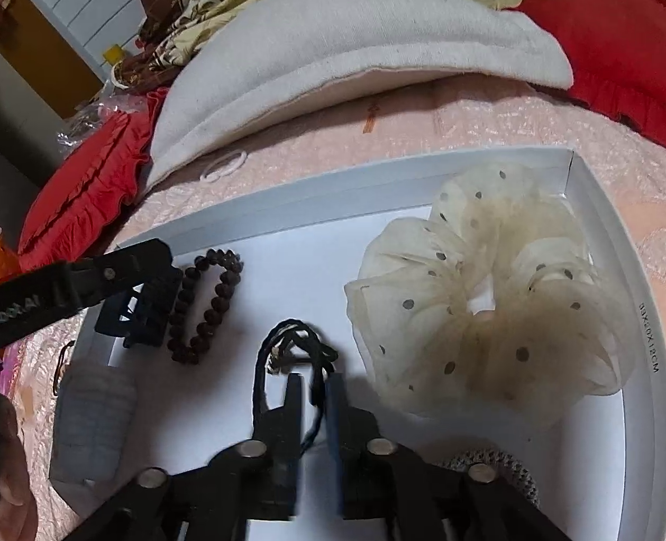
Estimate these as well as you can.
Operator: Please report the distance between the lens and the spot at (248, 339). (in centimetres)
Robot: 17.2cm
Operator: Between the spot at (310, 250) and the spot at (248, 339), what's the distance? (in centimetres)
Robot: 6.3cm
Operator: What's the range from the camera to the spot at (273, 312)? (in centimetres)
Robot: 17.6cm
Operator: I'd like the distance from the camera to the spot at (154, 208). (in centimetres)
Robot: 28.6cm
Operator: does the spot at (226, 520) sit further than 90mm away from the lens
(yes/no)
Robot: no
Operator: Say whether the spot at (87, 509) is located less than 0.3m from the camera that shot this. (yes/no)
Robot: yes
